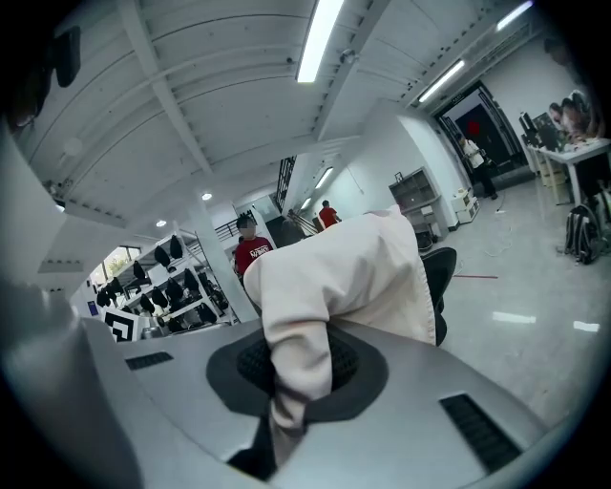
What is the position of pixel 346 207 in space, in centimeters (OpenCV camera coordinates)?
(129.1, -113.5, 448.6)

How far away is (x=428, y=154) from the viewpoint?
202.1cm

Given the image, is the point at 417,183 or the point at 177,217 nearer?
the point at 417,183

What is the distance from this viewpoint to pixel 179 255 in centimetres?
137.1

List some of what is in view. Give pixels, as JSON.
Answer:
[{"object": "chair", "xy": [443, 271]}, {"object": "clothing", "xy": [343, 278]}]

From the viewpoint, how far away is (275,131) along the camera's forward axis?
6.735 feet

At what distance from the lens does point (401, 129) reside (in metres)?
2.023

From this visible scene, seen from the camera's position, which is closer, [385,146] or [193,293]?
[193,293]

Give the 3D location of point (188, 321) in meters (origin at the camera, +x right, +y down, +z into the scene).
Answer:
(-3.203, 2.143, 3.011)

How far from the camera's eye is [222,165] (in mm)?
2081

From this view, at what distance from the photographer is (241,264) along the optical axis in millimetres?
1492

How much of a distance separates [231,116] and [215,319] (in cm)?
252.3

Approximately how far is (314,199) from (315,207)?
293mm

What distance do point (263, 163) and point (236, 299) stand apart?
7.595 feet

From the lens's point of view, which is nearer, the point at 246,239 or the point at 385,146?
the point at 246,239

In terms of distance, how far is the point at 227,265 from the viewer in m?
2.035

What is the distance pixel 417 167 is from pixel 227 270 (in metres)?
3.785

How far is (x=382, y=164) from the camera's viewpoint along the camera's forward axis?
2.772 meters
